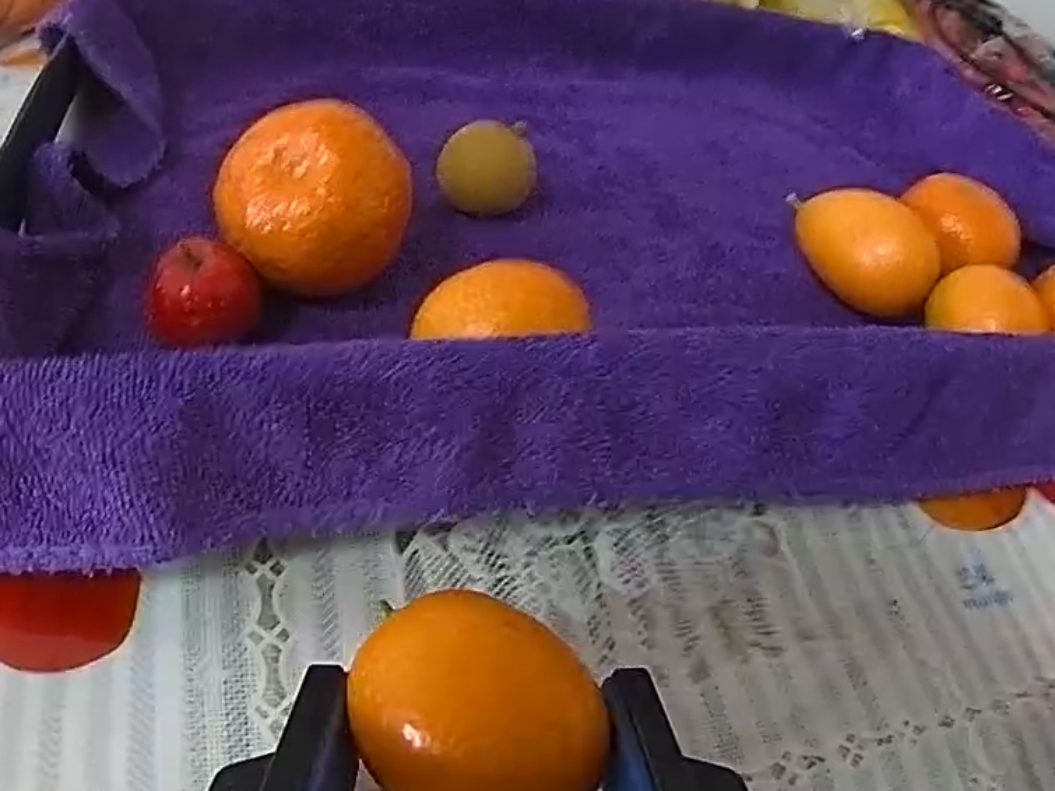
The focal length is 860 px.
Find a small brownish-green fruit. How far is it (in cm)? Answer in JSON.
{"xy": [484, 167], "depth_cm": 20.7}
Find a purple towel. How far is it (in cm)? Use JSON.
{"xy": [491, 411], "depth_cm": 13.7}
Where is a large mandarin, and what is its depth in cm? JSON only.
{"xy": [312, 194], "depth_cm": 16.4}
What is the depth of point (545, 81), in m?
0.282
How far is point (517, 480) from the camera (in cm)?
14.3
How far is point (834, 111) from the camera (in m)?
0.312
